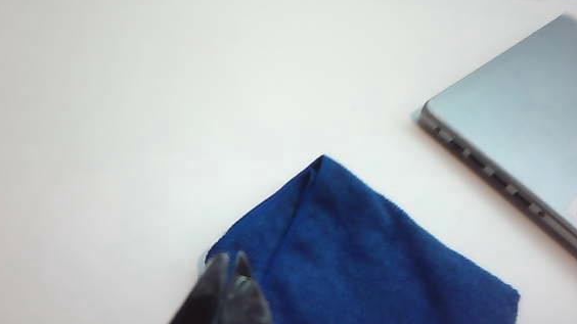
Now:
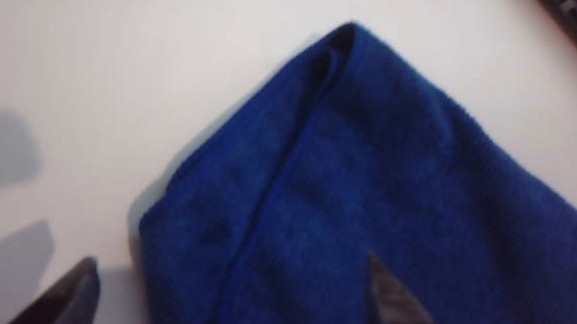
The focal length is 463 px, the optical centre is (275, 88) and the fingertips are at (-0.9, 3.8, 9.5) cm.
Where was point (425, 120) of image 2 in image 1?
[370, 208]
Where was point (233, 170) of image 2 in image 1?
[257, 232]
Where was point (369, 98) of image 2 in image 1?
[334, 195]
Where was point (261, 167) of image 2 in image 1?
[274, 235]
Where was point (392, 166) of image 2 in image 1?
[353, 236]
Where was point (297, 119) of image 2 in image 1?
[294, 210]
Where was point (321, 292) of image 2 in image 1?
[311, 303]
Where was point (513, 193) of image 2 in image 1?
[434, 254]
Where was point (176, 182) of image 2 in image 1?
[224, 235]
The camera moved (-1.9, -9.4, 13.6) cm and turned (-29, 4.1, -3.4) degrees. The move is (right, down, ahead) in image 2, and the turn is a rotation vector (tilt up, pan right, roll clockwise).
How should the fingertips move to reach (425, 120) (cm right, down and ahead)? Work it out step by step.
Same point in image 1: (370, 208)
Lens distortion: small
With the camera's turn undone = (370, 208) rotated by (29, -4.1, 3.4) degrees = (335, -27)
Parallax in y = -27 - 120 = -147 px
Pixels from centre = -27 - 88 = -115 px
Depth = (focal length * move down - pixels from centre * move ahead) / parallax = (463 * (-9.4) - (-115) * 13.6) / (-147) = (-4352.2 - (-1564)) / (-147) = -2788.2 / (-147) = 19.0 cm
Right of the camera = (x - centre x) * depth / focal length = (425 - 275) * 19.0 / 463 = 6.2 cm
Down from the camera = (y - centre y) * depth / focal length = (120 - 88) * 19.0 / 463 = 1.3 cm
Offset = (right, down, depth) - fingertips = (6.2, 1.3, 19.0) - (-0.9, 3.8, 9.5) = (7.1, -2.5, 9.5) cm
Would the fingertips close on that exact spot? no
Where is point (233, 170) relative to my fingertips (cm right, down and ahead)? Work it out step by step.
Same point in image 1: (257, 232)
Lens distortion: small
With the camera's turn undone = (257, 232) rotated by (29, -4.1, 3.4) degrees = (222, -10)
Parallax in y = -10 - 170 = -180 px
Pixels from centre = -10 - 88 = -98 px
Depth = (focal length * move down - pixels from centre * move ahead) / parallax = (463 * (-9.4) - (-98) * 13.6) / (-180) = (-4352.2 - (-1332.8)) / (-180) = -3019.4 / (-180) = 16.8 cm
Right of the camera = (x - centre x) * depth / focal length = (233 - 275) * 16.8 / 463 = -1.5 cm
Down from the camera = (y - centre y) * depth / focal length = (170 - 88) * 16.8 / 463 = 3.0 cm
Offset = (right, down, depth) - fingertips = (-1.5, 3.0, 16.8) - (-0.9, 3.8, 9.5) = (-0.6, -0.8, 7.3) cm
Would the fingertips close on that exact spot? no
